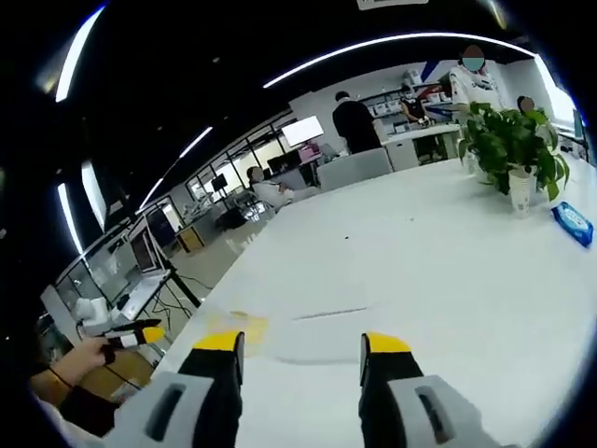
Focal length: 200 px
**Question:** Which of the yellow latch @ (x=238, y=324) or pixel (x=377, y=294) is the shorter distance from the camera?
**Answer:** Pixel (x=377, y=294)

**Question:** is pixel (x=180, y=341) behind pixel (x=410, y=289) depth-wise
**Answer:** Yes

**Question:** Depth of the container @ (x=302, y=334) from the viewer?
**Answer:** About 32.6 cm

